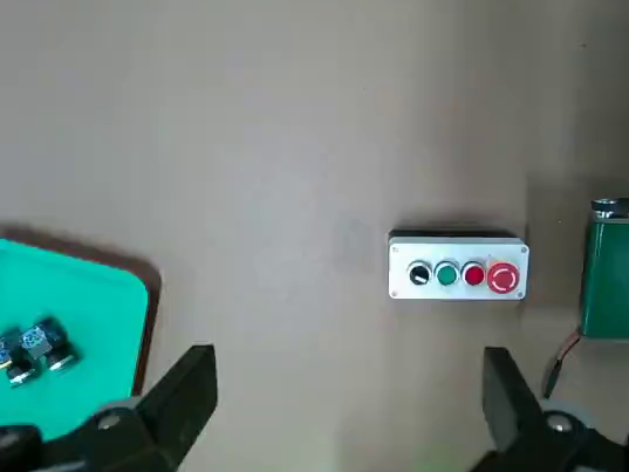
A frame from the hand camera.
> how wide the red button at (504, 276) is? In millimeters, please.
38 mm
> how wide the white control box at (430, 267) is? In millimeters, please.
76 mm
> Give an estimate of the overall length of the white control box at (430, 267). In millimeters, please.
169 mm
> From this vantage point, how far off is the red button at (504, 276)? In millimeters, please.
542 mm
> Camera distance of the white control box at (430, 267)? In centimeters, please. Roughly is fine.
55 cm
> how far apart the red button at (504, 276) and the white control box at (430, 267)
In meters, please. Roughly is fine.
0.09 m
